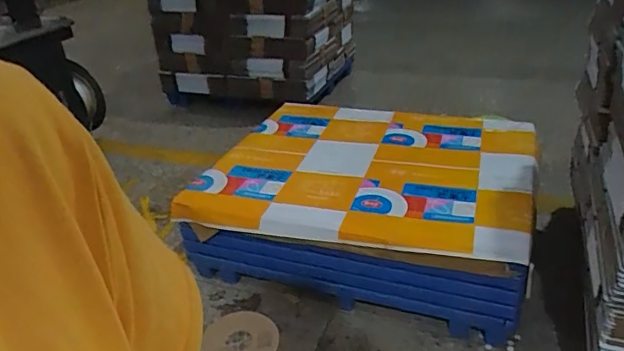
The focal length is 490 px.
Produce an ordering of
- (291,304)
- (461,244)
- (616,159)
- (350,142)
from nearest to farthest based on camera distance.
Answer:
(616,159) → (461,244) → (291,304) → (350,142)

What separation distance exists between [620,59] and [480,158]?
642 millimetres

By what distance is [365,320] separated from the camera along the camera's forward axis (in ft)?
5.392

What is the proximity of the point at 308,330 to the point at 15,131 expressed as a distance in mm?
1581

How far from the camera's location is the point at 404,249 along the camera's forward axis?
1.446m

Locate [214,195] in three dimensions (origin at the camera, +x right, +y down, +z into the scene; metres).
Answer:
(-0.340, 0.070, 1.714)

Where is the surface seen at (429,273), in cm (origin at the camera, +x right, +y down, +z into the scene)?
(34.7, 28.9, 145.0)

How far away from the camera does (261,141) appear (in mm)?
2240

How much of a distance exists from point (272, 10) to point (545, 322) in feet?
6.432

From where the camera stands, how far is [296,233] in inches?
61.28

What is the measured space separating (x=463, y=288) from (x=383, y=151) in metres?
0.632

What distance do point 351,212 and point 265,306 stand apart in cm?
46.8

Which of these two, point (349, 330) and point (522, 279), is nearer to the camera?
point (522, 279)

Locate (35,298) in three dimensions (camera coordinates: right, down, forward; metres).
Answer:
(-0.076, 0.034, 0.136)

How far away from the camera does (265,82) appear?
2.892m

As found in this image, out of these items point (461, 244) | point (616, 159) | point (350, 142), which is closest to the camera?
point (616, 159)

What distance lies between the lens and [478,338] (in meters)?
1.528

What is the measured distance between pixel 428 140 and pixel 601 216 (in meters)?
0.807

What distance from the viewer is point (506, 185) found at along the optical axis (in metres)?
1.720

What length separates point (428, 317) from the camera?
1.558m

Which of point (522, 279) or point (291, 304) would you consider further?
point (291, 304)

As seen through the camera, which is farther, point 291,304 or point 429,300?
point 291,304

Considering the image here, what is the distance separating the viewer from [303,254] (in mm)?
1602
